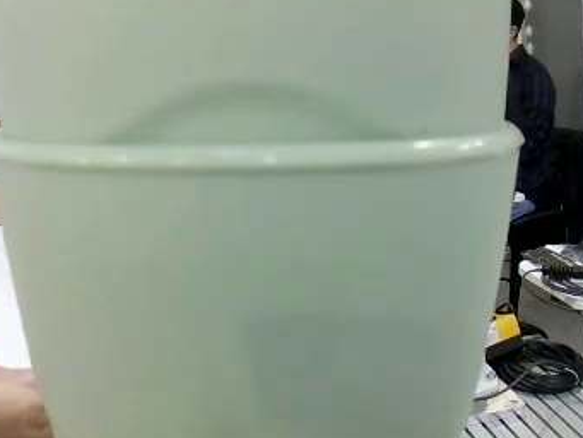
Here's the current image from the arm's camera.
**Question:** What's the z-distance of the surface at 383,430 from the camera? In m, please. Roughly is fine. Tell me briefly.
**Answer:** Depth: 0.07 m.

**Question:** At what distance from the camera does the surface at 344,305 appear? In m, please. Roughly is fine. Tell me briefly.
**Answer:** Its depth is about 0.07 m.

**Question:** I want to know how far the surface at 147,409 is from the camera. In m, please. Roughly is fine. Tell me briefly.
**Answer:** The camera is 0.07 m from the surface at 147,409.

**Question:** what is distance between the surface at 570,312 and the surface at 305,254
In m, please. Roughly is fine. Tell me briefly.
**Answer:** Looks like 1.08 m.

